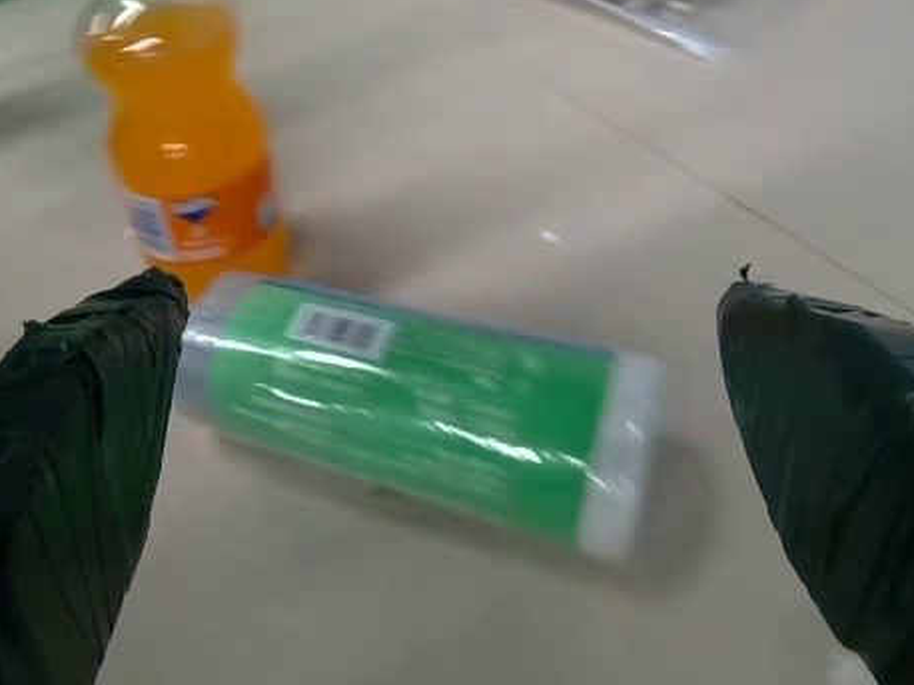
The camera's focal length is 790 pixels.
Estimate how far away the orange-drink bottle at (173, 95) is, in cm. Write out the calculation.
Actual size ≈ 4.3 cm
Edge pixels: (114, 112), (235, 78)
Apparent size = √((235 − 114)² + (112 − 78)²) = 126 px
Depth = focal length × actual size ÷ apparent size = 790 × 4.3 ÷ 126 = 27.0 cm
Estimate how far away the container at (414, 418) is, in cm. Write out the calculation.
Actual size ≈ 5.1 cm
Edge pixels: (399, 491), (435, 319)
Apparent size = √((435 − 399)² + (491 − 319)²) = 176 px
Depth = focal length × actual size ÷ apparent size = 790 × 5.1 ÷ 176 = 22.9 cm
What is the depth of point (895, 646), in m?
0.068
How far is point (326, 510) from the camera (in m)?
0.240
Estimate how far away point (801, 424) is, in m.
0.082
